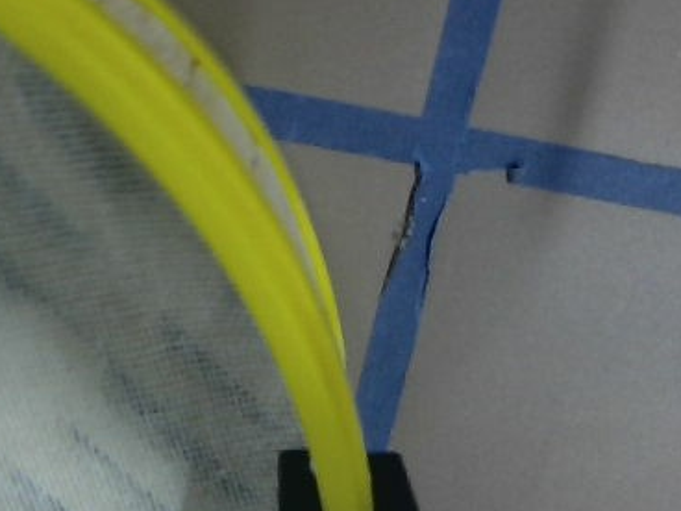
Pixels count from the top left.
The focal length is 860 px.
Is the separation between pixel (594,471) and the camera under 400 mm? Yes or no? yes
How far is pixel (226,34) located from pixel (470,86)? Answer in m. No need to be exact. roughly 0.05 m
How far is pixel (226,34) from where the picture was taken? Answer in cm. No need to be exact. roughly 16 cm
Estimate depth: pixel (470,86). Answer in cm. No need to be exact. roughly 17 cm
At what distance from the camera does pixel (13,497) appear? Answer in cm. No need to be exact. roughly 17 cm
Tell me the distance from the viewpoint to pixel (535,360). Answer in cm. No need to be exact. roughly 19 cm
